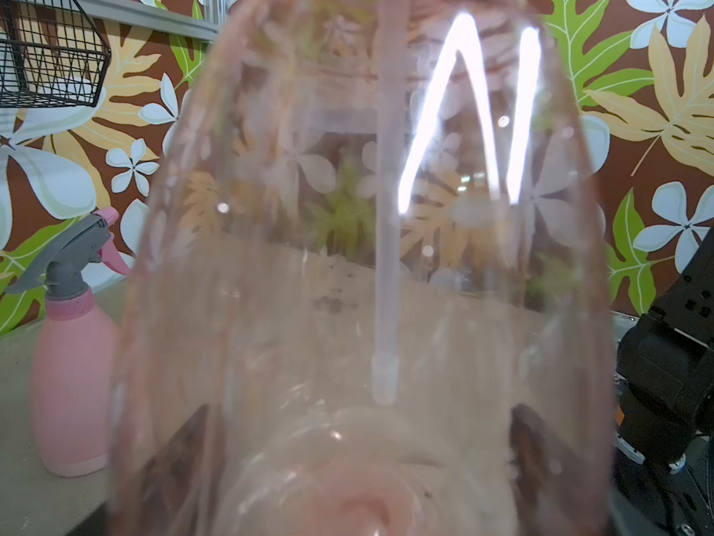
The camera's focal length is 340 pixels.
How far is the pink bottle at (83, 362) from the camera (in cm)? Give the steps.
True size ≈ 19.7 cm
Opposite edges: (60, 234), (102, 467)
Size in the image = √((102 - 60)² + (467 - 234)²) = 237 px
Distance = focal length · true size / size in the image = 340 · 19.7 / 237 = 28.3 cm
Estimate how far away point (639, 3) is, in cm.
48.1
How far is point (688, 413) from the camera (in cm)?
30.8
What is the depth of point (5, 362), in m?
0.396
